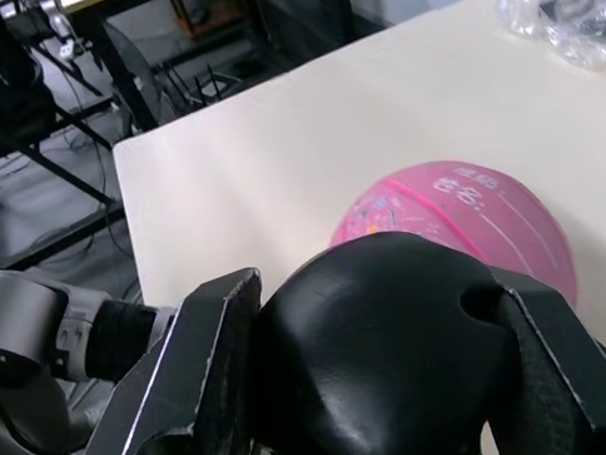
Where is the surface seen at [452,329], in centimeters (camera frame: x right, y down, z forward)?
(2.2, 1.5, 7.3)

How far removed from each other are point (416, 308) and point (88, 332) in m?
0.327

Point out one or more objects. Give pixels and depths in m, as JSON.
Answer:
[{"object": "black handle", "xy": [373, 360], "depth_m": 0.070}]

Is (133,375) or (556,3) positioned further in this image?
(556,3)

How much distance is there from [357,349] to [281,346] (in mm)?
13

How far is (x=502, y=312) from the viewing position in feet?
0.258

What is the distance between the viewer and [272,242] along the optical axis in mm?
570

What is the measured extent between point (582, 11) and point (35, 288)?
2.319 ft

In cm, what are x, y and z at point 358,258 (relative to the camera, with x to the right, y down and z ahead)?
(1.0, 0.5, 8.5)

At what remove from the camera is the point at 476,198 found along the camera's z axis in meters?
0.302

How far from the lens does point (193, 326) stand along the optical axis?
72 mm

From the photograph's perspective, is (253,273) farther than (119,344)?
No

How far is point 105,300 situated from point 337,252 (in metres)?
0.324

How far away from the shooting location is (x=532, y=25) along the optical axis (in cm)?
71.5

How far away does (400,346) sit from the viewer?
0.233 feet

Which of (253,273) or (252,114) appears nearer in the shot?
(253,273)

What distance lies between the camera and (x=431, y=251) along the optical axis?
86 millimetres

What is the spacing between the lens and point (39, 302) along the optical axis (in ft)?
1.160
